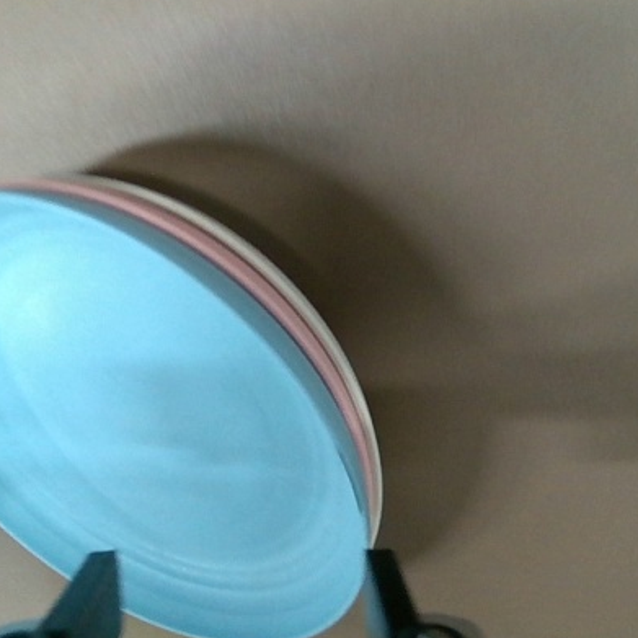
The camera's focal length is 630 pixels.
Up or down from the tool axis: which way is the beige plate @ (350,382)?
Move the gripper up.
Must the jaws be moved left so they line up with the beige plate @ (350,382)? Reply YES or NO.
NO
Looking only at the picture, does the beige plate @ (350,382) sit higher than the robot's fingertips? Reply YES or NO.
YES.
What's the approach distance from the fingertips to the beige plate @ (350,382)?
Still 0.7 inches.
